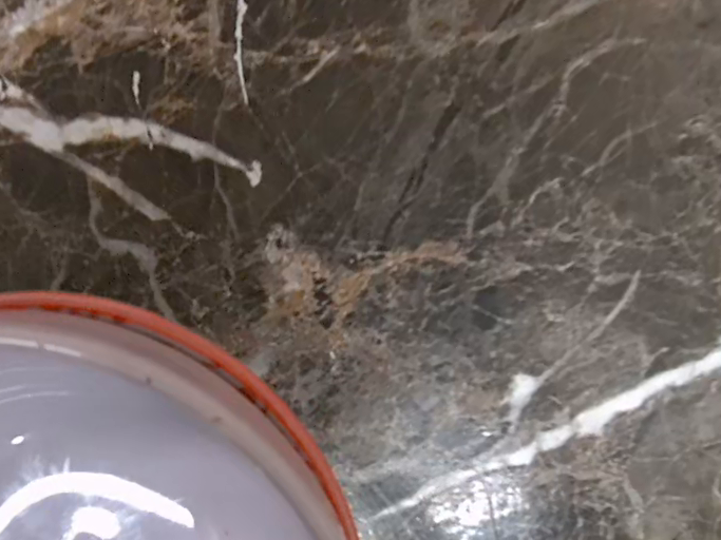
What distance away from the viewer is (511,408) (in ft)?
0.599

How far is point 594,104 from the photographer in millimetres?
183

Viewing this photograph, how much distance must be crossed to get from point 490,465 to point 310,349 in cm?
5.3

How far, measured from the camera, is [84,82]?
6.54 inches

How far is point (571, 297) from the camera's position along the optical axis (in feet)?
0.602

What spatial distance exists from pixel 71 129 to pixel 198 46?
3.5 cm

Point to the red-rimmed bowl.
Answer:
(265, 407)

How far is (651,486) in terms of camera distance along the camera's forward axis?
18.8 centimetres

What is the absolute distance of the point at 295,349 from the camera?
17.5cm

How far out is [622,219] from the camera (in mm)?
185

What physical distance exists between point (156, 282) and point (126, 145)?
3.1 centimetres

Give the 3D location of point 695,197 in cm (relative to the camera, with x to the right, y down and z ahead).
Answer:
(7.5, -1.4, 18.7)

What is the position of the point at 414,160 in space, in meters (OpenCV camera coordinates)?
(0.011, -0.023, 0.177)

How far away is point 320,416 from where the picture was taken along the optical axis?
0.176 m

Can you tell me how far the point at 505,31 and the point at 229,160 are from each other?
6.8cm
